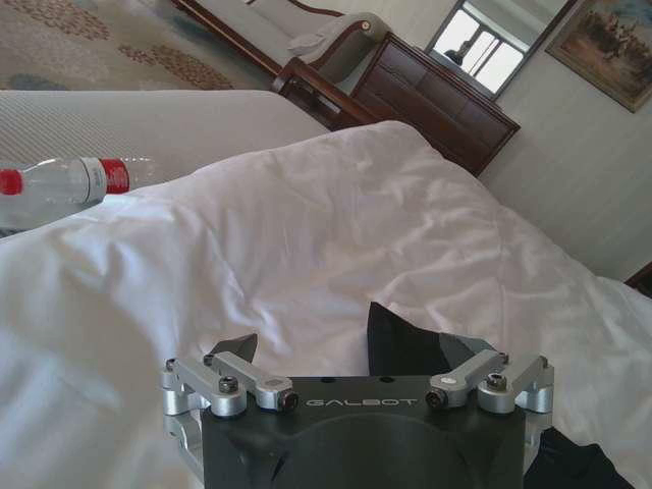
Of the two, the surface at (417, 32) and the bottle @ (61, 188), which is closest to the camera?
The bottle @ (61, 188).
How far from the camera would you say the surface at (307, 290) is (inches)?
About 17.1 inches.
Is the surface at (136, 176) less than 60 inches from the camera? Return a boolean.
True
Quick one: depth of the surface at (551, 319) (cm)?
About 80.4 centimetres.
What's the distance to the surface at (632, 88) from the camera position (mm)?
About 2875 millimetres.
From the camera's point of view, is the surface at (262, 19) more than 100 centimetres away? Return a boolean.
True
